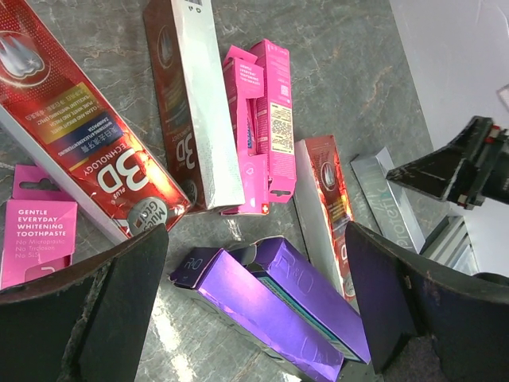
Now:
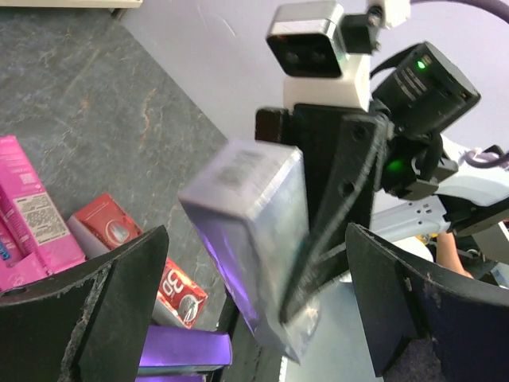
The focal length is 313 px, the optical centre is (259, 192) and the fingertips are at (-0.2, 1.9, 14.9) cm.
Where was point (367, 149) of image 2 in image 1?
out of view
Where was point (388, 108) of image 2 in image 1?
out of view
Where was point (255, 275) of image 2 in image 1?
out of view
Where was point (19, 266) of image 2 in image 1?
[254, 158]
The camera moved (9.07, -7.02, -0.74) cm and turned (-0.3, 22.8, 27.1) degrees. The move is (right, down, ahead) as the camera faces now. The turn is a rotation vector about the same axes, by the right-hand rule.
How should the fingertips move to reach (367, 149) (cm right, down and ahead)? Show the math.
In image 1: out of view, so can't triangulate
Depth by eye ~ 17.0 cm
Right of the camera = (x - centre x) * depth / focal length = (367 - 259) * 17.0 / 313 = 5.9 cm
Down from the camera = (y - centre y) * depth / focal length = (149 - 192) * 17.0 / 313 = -2.3 cm
From the fingertips = (right, down, depth) - fingertips = (5.9, -2.3, 17.0) - (-0.2, 1.9, 14.9) = (6.1, -4.2, 2.1) cm
Between the fingers? no
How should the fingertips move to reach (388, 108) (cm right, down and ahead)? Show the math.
In image 1: out of view, so can't triangulate
Depth by eye ~ 23.6 cm
Right of the camera = (x - centre x) * depth / focal length = (388 - 259) * 23.6 / 313 = 9.7 cm
Down from the camera = (y - centre y) * depth / focal length = (108 - 192) * 23.6 / 313 = -6.3 cm
From the fingertips = (right, down, depth) - fingertips = (9.7, -6.3, 23.6) - (-0.2, 1.9, 14.9) = (9.9, -8.2, 8.7) cm
Between the fingers? no
